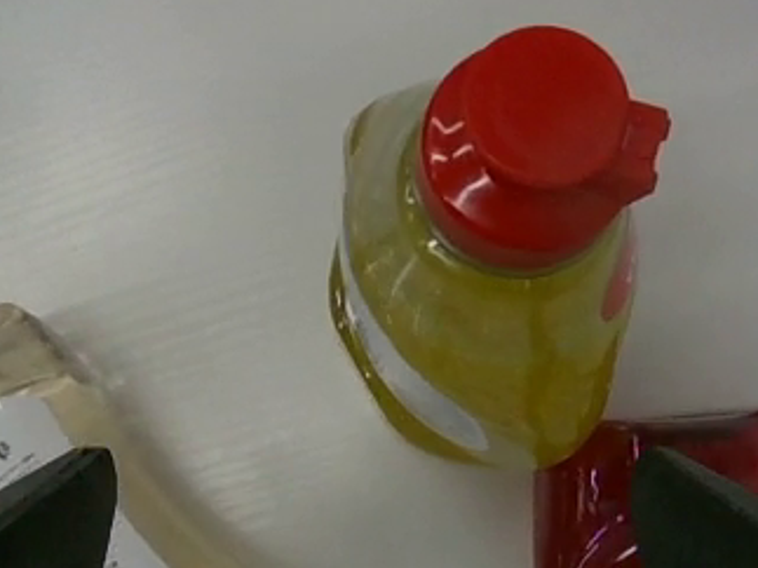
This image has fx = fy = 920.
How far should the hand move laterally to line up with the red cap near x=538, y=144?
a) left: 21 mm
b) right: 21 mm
b)
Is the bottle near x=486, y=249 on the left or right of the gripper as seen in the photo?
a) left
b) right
b)
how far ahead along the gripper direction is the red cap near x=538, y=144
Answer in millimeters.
9 mm
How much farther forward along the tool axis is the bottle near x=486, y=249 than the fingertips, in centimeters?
1.1 cm
